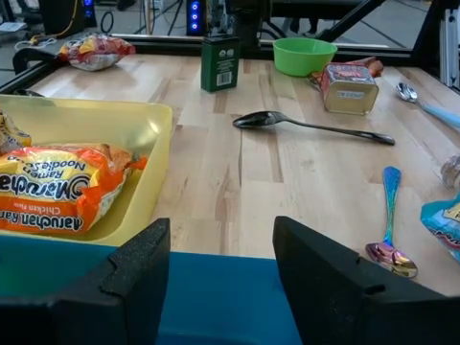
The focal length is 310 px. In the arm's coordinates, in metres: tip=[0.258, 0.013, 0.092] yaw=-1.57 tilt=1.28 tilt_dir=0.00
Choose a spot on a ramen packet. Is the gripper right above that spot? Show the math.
Ramen packet: at (45, 190)
Going straight down, the gripper lands: below the picture
Offset right in the picture ≈ -0.123 m
Offset up in the picture ≈ 0.103 m
Picture right, in the arm's axes = (cos(yaw), sin(yaw)) = (cos(-1.57), sin(-1.57)) = (0.001, -1.000)
Picture up, in the arm's axes = (-sin(yaw), cos(yaw)) = (1.000, 0.001)
Move = offset right × picture right + offset up × picture up = -0.123 × (0.001, -1.000) + 0.103 × (1.000, 0.001) = (0.103, 0.123) m
New position = tip + move = (0.258, 0.013) + (0.103, 0.123) = (0.361, 0.136) m
Length of the move = √(0.103² + 0.123²) = 0.160 m
Lined up (within 0.02 m)? 0.160 ≥ 0.02, so no
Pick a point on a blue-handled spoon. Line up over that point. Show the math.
Blue-handled spoon: at (386, 255)
Going straight down, the gripper lands: below the picture
Offset right in the picture ≈ 0.138 m
Offset up in the picture ≈ 0.078 m
Picture right, in the arm's axes = (cos(yaw), sin(yaw)) = (cos(-1.57), sin(-1.57)) = (0.001, -1.000)
Picture up, in the arm's axes = (-sin(yaw), cos(yaw)) = (1.000, 0.001)
Move = offset right × picture right + offset up × picture up = 0.138 × (0.001, -1.000) + 0.078 × (1.000, 0.001) = (0.078, -0.138) m
New position = tip + move = (0.258, 0.013) + (0.078, -0.138) = (0.336, -0.125) m
Length of the move = √(0.078² + (-0.138)²) = 0.159 m
Lined up before moving (within 0.02 m)? 0.159 ≥ 0.02, so no
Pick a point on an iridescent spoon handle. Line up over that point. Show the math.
Iridescent spoon handle: at (390, 172)
Going straight down, the gripper lands: below the picture
Offset right in the picture ≈ 0.202 m
Offset up in the picture ≈ 0.197 m
Picture right, in the arm's axes = (cos(yaw), sin(yaw)) = (cos(-1.57), sin(-1.57)) = (0.001, -1.000)
Picture up, in the arm's axes = (-sin(yaw), cos(yaw)) = (1.000, 0.001)
Move = offset right × picture right + offset up × picture up = 0.202 × (0.001, -1.000) + 0.197 × (1.000, 0.001) = (0.197, -0.202) m
New position = tip + move = (0.258, 0.013) + (0.197, -0.202) = (0.455, -0.189) m
Length of the move = √(0.197² + (-0.202)²) = 0.282 m
Lined up before moving (within 0.02 m)? 0.282 ≥ 0.02, so no
